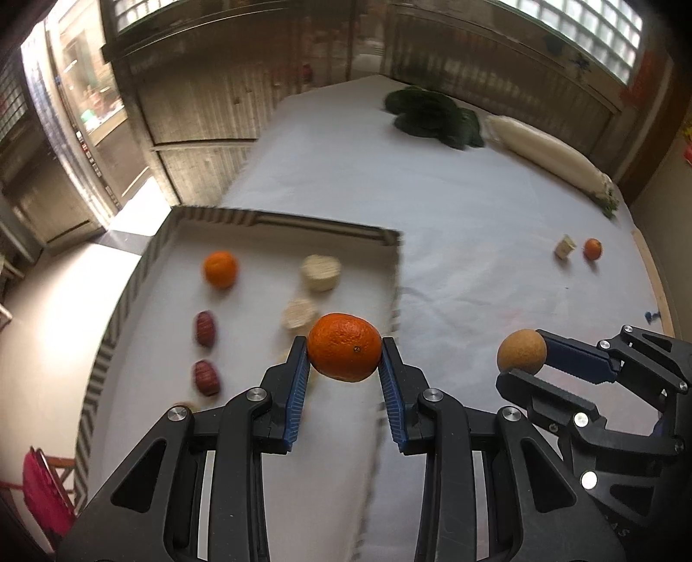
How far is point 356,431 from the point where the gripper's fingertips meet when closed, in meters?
0.078

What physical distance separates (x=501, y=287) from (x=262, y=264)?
230 mm

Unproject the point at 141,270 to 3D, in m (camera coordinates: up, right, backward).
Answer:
(0.011, -0.182, -0.192)

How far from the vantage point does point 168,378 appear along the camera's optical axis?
6.79 inches

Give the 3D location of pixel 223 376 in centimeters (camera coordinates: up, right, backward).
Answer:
(-7.1, -9.0, -17.9)

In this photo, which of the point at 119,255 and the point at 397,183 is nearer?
the point at 397,183

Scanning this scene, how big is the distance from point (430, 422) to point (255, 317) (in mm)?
167

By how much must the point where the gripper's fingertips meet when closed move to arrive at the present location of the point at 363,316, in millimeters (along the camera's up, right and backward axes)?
(8, 17, -79)

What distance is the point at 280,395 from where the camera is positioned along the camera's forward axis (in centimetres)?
7.9

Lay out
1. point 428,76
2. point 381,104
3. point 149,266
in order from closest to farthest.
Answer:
point 149,266 < point 381,104 < point 428,76

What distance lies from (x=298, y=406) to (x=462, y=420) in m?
0.054

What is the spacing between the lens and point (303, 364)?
0.332ft

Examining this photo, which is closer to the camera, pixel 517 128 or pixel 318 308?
pixel 318 308

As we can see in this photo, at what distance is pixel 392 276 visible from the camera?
0.222 m

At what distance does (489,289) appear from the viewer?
0.231m

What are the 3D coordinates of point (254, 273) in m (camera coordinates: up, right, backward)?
(0.008, -0.077, -0.225)

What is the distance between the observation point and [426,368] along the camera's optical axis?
0.192 metres

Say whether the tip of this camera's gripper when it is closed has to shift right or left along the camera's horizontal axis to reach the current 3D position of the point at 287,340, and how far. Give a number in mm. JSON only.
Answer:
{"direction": "left", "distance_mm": 42}

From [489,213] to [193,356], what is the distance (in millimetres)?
347

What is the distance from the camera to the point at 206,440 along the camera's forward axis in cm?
6.3

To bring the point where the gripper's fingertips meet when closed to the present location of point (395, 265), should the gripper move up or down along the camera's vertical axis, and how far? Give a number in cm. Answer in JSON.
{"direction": "up", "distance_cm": 4.9}

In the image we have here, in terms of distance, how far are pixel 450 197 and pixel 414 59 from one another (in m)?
0.425

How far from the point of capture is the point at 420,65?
44.0 cm

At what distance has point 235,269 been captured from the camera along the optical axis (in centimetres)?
21.1

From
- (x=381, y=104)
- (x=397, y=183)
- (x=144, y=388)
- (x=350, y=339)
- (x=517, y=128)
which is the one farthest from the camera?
(x=381, y=104)

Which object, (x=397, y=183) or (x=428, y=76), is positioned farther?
(x=428, y=76)

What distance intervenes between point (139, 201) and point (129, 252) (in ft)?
1.530
